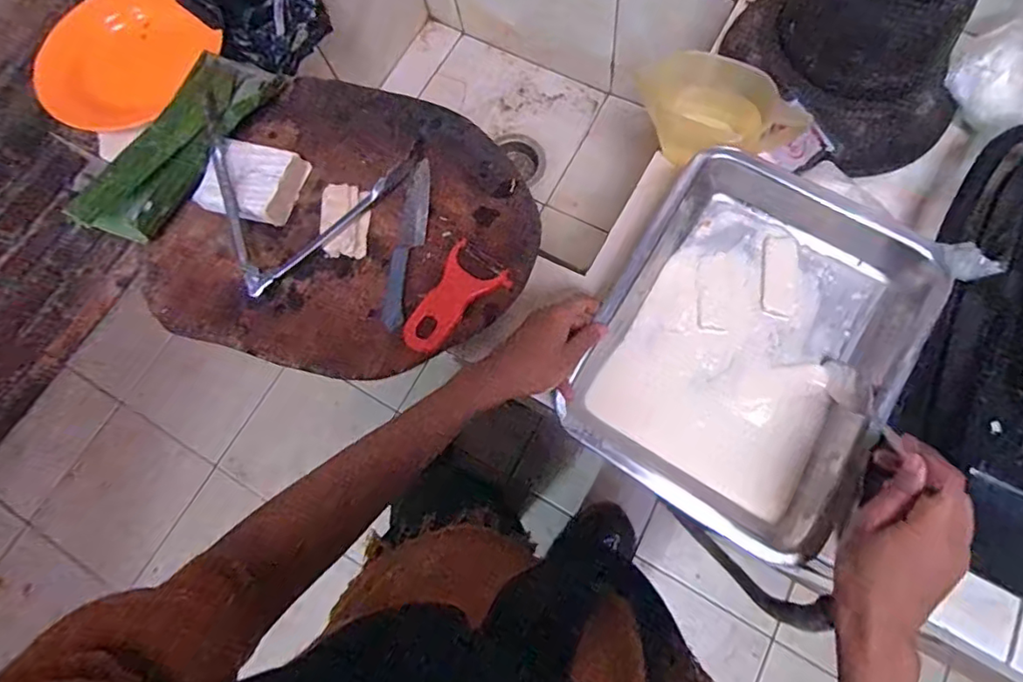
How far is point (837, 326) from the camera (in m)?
0.475
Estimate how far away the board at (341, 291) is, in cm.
57.9
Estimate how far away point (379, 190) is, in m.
0.549
